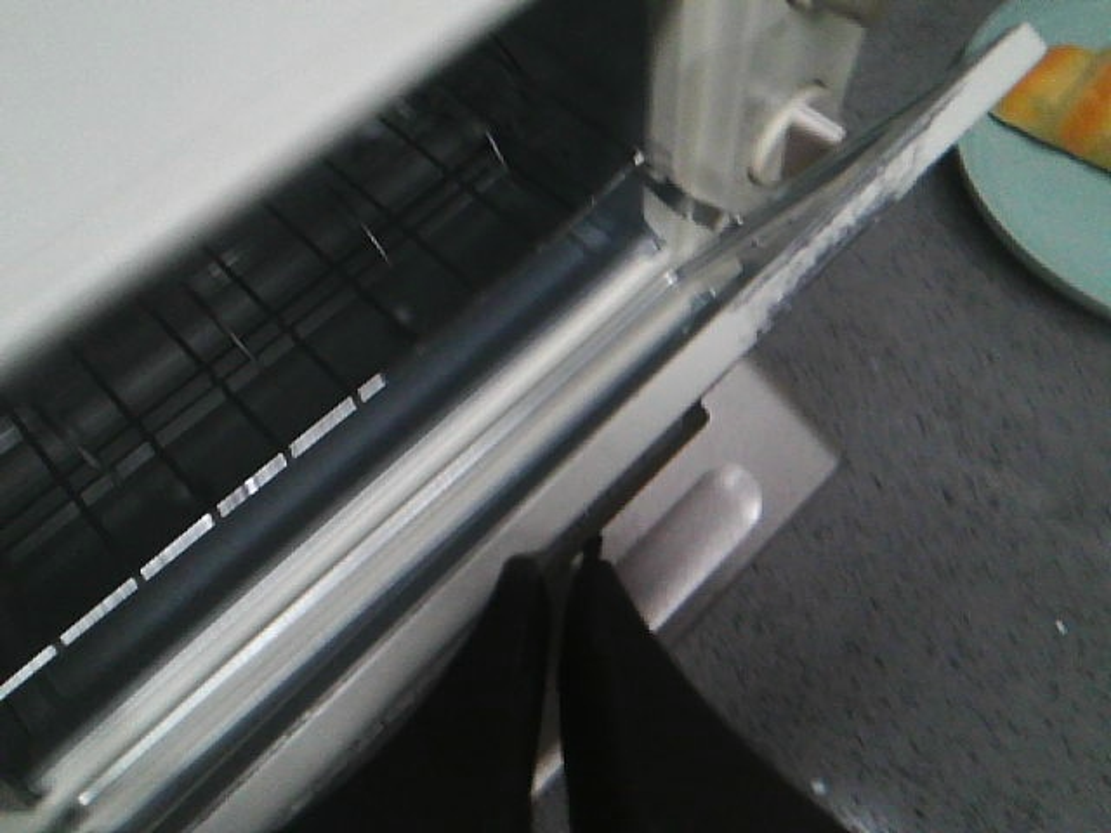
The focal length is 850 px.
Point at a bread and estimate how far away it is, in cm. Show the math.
Position in the image: (1059, 104)
Endpoints: (1052, 47), (1052, 144)
Size in pixels = 144 - 47 = 97 px
Actual size ~ 4.1 cm
Depth = focal length * actual size / size in pixels = 850 * 4.1 / 97 = 35.9 cm
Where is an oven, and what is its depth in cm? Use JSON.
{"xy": [280, 490], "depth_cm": 29.0}
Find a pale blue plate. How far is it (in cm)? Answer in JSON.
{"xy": [1047, 200], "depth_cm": 33.6}
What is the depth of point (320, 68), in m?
0.13
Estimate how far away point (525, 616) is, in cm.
9.4
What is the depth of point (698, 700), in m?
0.08
